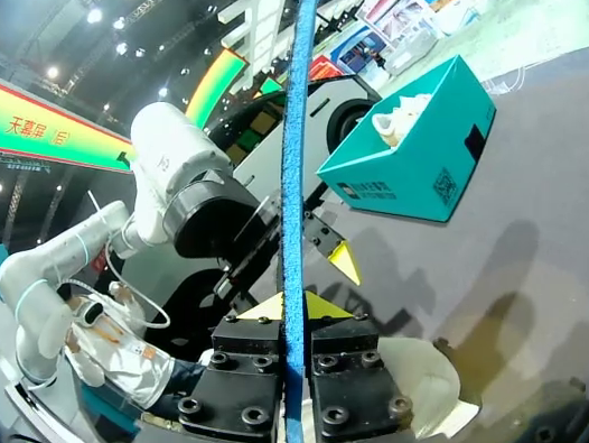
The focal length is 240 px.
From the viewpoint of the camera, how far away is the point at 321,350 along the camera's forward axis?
7.6cm

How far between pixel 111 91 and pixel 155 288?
17.247ft

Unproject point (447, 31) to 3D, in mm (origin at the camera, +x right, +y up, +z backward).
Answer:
(3717, 4485, -3407)

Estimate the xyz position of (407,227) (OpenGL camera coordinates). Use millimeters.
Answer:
(196, -12, -381)

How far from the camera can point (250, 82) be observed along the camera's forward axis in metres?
6.167

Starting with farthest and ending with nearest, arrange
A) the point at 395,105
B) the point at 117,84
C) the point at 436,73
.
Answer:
the point at 117,84 → the point at 395,105 → the point at 436,73

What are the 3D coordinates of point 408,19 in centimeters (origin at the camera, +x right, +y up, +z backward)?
(300.1, 521.5, -396.4)

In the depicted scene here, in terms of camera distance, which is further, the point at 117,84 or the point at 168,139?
the point at 117,84

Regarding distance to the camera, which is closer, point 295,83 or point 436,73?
point 295,83

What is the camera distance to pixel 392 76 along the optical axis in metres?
5.104

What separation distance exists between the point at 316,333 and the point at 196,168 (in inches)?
8.77

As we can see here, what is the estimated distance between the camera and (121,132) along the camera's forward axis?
16.803ft

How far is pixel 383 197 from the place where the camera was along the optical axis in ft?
1.354

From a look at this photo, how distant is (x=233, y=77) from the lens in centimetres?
578.2

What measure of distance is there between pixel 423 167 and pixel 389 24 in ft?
24.225

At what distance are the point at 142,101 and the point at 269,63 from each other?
4.056 metres

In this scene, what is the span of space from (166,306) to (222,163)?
109.18 inches

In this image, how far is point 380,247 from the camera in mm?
412

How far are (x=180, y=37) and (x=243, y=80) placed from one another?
239.7cm

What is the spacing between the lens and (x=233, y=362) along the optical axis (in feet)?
0.227

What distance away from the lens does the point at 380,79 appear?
535.6 centimetres

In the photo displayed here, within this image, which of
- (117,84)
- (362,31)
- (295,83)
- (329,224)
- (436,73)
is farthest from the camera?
(362,31)

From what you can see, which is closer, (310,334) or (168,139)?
(310,334)
